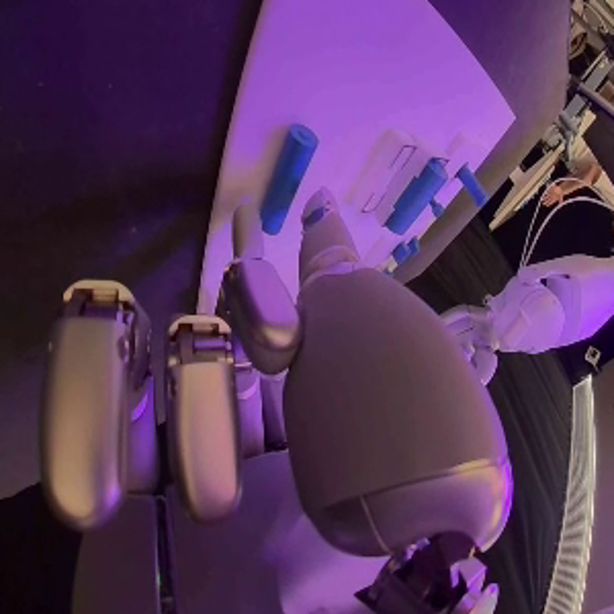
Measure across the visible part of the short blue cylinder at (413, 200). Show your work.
True size: about 6.1 cm
Edges: (392, 228), (443, 162)
Apparent size = sqrt((443 - 392)^2 + (228 - 162)^2) = 83 px
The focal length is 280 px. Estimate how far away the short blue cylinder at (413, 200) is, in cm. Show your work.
Distance from the camera = focal length * true size / apparent size = 280 * 6.1 / 83 = 20.6 cm
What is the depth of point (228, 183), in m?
0.123
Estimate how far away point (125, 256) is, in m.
0.122
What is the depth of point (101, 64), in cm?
6.1
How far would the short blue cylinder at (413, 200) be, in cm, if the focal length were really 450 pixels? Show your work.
Distance from the camera = focal length * true size / apparent size = 450 * 6.1 / 83 = 33.1 cm
